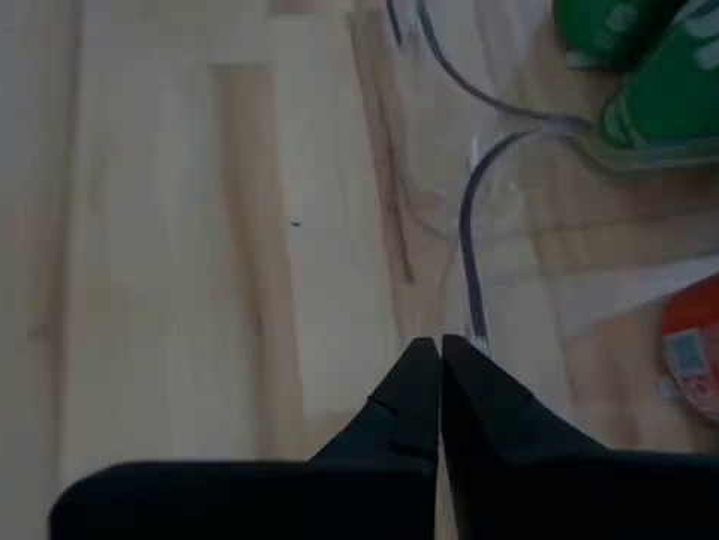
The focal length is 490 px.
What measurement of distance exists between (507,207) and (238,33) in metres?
0.17

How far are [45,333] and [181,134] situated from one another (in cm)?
10.9

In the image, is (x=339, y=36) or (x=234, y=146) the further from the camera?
(x=339, y=36)

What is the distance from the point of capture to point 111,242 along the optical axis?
0.22 metres

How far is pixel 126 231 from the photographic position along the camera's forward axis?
22.4 centimetres

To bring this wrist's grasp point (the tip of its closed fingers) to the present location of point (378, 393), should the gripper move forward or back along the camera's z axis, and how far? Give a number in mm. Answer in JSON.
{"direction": "back", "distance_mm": 32}

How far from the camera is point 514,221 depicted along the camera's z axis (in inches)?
9.19

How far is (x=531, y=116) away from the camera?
0.836 feet

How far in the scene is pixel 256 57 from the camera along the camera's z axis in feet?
0.85

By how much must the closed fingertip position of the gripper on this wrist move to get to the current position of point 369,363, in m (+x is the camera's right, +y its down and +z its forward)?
(-0.010, 0.021, 0.099)

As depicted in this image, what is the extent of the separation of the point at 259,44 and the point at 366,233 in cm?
12.4

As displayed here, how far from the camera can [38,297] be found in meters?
0.21

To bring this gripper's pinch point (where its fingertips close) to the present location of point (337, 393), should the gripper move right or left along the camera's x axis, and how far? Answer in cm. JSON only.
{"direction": "left", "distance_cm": 2.4}

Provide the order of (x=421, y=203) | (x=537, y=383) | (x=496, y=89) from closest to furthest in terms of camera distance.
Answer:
(x=537, y=383) → (x=421, y=203) → (x=496, y=89)

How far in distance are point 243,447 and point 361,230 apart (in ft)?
0.35

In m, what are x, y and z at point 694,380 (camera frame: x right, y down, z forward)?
(0.133, 0.044, 0.187)

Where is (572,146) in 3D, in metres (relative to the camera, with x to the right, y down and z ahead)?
(0.112, -0.065, 0.250)

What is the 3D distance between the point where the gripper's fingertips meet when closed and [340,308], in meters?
0.11

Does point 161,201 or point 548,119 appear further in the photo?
point 548,119

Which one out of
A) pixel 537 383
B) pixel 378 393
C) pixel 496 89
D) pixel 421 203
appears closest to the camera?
pixel 378 393

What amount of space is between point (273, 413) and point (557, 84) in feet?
0.73

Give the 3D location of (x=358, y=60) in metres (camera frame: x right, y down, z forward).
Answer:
(0.000, -0.113, 0.263)

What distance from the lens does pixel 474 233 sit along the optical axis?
0.23 metres

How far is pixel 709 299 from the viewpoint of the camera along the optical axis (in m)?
0.18

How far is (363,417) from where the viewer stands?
0.07 m

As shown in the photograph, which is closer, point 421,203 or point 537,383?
point 537,383

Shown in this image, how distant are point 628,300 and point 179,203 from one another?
215 millimetres
